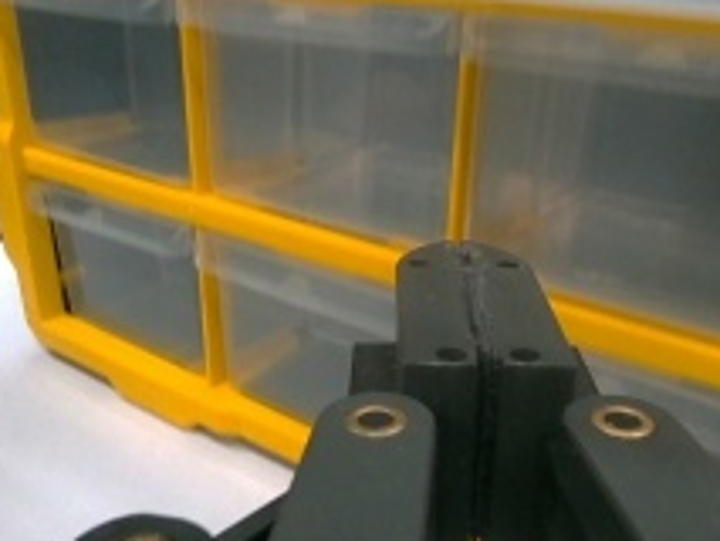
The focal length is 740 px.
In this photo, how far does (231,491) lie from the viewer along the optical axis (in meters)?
0.32

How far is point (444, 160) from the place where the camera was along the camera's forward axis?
243mm

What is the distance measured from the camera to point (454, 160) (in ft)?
0.78

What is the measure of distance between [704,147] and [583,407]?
14.3 centimetres

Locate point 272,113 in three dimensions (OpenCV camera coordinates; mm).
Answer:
(-33, -59, 281)

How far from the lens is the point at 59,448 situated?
1.144 ft

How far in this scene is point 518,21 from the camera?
0.21 metres

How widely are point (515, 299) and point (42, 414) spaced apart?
33.6cm

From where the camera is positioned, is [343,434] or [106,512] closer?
[343,434]

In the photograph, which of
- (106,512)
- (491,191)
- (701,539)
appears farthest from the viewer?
(106,512)

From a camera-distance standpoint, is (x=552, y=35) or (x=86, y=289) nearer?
(x=552, y=35)

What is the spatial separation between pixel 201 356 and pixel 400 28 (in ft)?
0.63

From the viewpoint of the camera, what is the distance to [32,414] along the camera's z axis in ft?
1.23

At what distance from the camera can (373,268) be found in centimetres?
26.5

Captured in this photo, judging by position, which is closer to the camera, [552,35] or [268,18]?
[552,35]

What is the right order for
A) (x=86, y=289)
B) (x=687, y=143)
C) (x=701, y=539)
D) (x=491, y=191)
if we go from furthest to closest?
(x=86, y=289) > (x=491, y=191) > (x=687, y=143) > (x=701, y=539)

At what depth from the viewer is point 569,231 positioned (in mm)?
223

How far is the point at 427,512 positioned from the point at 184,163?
275 mm

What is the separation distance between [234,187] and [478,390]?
0.23 m

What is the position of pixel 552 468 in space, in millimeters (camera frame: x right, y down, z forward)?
(21, 21, 77)

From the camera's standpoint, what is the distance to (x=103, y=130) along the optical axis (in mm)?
344

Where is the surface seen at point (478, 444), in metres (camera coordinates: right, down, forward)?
(0.014, 0.021, 0.086)

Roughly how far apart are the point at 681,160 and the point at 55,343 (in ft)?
1.11
